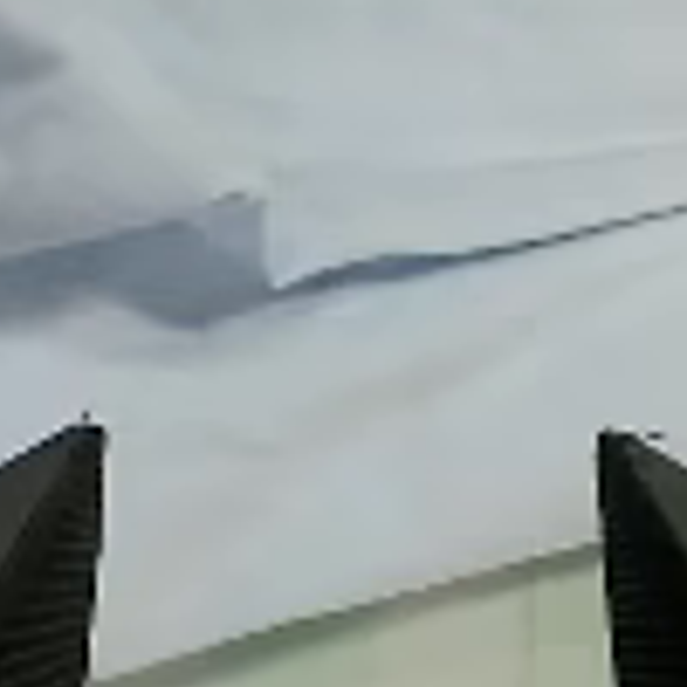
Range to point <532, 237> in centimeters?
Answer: 35.6 centimetres
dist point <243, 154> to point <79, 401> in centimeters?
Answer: 5.6 centimetres
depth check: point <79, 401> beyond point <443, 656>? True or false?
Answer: false
